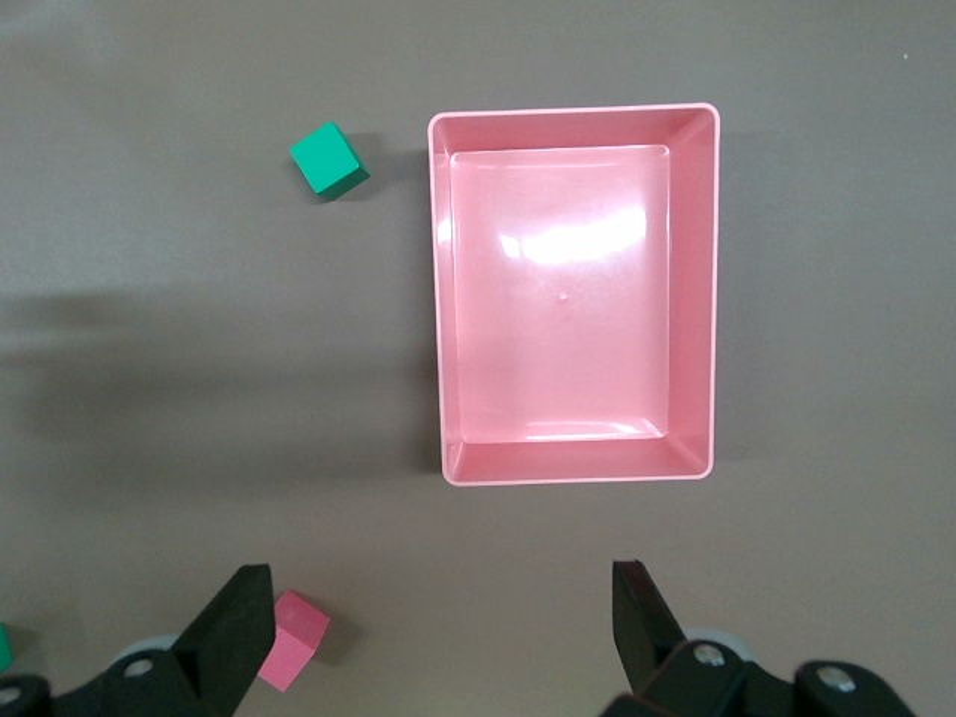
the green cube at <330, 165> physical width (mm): 50
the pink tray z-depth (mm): 578
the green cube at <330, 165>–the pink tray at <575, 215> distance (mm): 240
